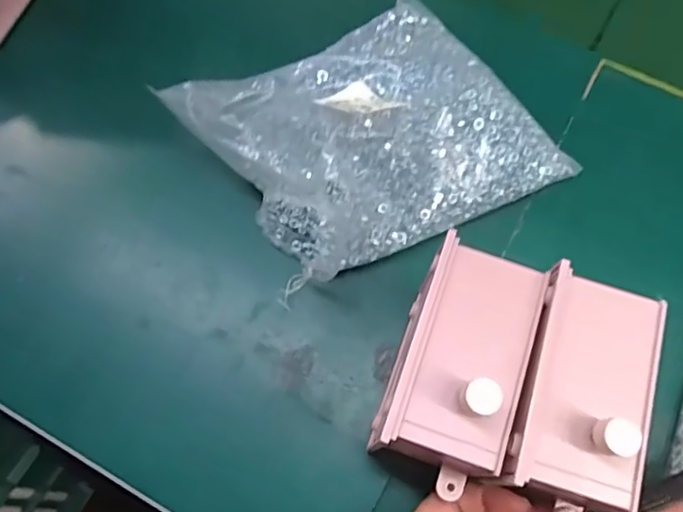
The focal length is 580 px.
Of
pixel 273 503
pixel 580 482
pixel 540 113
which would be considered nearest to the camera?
pixel 580 482

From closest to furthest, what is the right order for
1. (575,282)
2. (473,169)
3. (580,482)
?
(580,482) → (575,282) → (473,169)

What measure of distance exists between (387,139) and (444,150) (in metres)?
0.040

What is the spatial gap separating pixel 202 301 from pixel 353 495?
6.28 inches

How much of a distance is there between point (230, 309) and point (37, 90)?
0.252 metres

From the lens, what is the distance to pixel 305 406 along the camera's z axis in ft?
1.194

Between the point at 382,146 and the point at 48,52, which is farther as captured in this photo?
the point at 48,52

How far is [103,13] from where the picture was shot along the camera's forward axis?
515 mm

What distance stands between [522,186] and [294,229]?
0.160m

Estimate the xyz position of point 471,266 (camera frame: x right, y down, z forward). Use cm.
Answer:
(6.6, 0.6, 28.7)

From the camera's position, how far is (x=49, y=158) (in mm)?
462

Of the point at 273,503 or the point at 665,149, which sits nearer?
the point at 273,503

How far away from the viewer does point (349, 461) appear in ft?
1.152

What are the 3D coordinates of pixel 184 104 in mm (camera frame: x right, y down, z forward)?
(-102, -98, 389)

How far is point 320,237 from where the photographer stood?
39.7cm

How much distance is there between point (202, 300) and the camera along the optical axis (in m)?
0.399

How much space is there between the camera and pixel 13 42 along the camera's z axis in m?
0.488

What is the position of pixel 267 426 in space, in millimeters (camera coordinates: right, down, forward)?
(-45, 107, 362)

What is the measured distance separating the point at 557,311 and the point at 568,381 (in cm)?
3.3

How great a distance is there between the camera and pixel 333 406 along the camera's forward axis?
0.363m

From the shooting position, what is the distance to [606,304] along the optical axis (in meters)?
0.277

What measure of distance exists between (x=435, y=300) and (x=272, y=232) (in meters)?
0.157

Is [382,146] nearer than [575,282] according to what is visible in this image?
No
